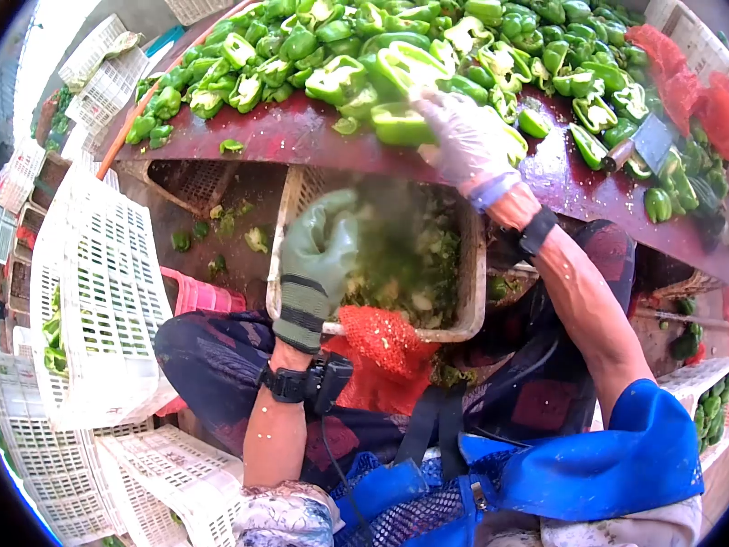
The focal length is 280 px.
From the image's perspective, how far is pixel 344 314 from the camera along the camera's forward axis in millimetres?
420

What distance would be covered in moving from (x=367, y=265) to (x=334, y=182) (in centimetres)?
24.4

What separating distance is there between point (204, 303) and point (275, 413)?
0.462 m

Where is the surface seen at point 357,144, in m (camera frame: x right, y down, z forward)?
(-0.012, -0.204, 0.412)

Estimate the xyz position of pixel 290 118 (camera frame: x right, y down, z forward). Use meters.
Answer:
(-0.141, -0.282, 0.449)

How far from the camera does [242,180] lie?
883 millimetres

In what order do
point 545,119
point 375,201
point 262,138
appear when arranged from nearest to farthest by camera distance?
1. point 545,119
2. point 262,138
3. point 375,201

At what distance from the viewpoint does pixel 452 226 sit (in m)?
0.614

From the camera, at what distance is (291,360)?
24.6 cm

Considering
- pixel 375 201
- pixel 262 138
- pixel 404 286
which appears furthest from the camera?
pixel 375 201

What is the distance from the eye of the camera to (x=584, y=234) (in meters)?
0.280

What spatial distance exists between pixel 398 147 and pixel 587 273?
0.310m

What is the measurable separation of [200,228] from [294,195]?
574mm

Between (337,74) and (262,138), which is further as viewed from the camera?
(262,138)

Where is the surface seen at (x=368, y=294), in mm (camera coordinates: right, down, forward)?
(8, 44, 588)

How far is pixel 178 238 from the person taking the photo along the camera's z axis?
0.854 meters

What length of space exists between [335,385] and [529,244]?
24.5 centimetres

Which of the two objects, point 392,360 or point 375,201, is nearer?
point 392,360

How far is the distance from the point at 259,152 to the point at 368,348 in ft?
1.240

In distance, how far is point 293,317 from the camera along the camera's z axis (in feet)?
0.814

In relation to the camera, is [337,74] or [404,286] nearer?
[337,74]

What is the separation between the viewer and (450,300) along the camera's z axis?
0.602 metres

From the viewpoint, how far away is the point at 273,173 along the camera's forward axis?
885mm
